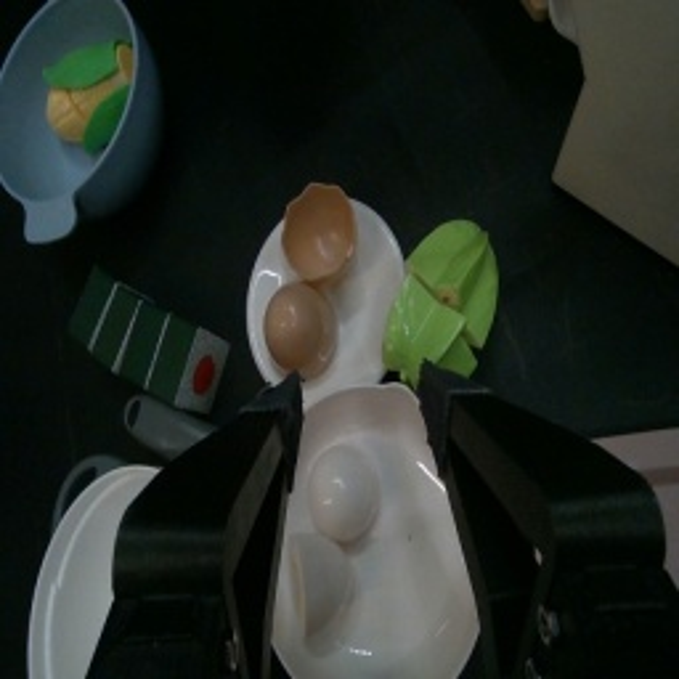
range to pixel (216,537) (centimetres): 7.3
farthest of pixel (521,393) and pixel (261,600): pixel (521,393)
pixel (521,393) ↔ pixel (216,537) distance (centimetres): 20.9
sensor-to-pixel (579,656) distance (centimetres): 6.7
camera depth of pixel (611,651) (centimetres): 6.4
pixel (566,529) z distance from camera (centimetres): 7.1
